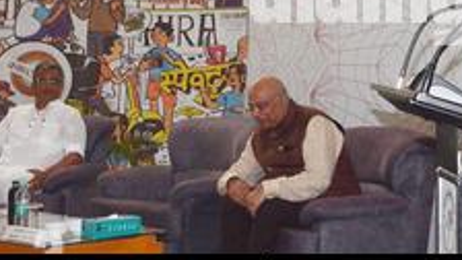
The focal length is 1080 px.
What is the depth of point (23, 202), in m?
4.832
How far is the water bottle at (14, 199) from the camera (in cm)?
485.7
